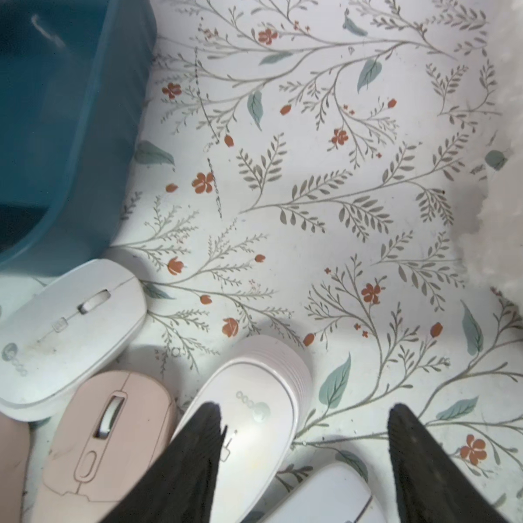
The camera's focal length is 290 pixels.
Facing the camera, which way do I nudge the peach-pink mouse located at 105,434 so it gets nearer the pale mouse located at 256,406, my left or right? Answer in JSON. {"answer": "left"}
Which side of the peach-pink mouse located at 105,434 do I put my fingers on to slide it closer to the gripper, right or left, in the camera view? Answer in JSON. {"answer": "left"}
